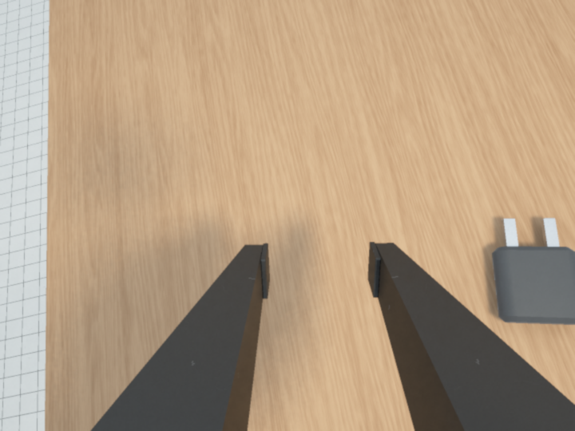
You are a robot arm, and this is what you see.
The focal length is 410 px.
Say the depth of the charger at (x=534, y=278).
A. 230 millimetres
B. 496 millimetres
A
Estimate the distance from the camera to the point at (x=6, y=422).
A. 489 millimetres
B. 757 millimetres
C. 1171 millimetres
C
How far from the camera would you say the point at (x=434, y=109) is?
A. 287 millimetres
B. 449 millimetres
C. 183 millimetres
A
I'd like to know the distance between the charger at (x=534, y=278) and the point at (x=6, y=422).
A. 815 millimetres
B. 1441 millimetres
B
What's the camera depth reading for the point at (x=66, y=222)?
A. 619 millimetres
B. 308 millimetres
C. 2511 millimetres
D. 1247 millimetres
B
